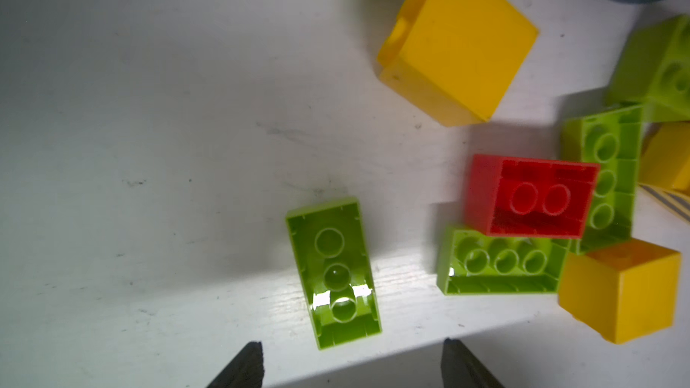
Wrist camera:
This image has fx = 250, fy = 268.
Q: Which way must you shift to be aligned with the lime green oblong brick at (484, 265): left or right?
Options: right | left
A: right
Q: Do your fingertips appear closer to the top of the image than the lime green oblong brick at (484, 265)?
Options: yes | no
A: no
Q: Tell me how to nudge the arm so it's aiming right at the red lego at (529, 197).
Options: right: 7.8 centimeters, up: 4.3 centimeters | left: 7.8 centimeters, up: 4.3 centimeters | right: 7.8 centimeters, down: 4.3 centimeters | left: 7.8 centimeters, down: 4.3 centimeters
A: right: 7.8 centimeters, up: 4.3 centimeters
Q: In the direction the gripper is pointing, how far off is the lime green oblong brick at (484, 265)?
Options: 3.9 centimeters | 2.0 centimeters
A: 3.9 centimeters
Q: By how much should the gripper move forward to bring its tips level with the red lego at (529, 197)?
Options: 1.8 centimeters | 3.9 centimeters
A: 3.9 centimeters
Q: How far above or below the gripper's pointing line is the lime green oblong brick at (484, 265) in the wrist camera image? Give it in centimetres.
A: up: 0.9 centimeters
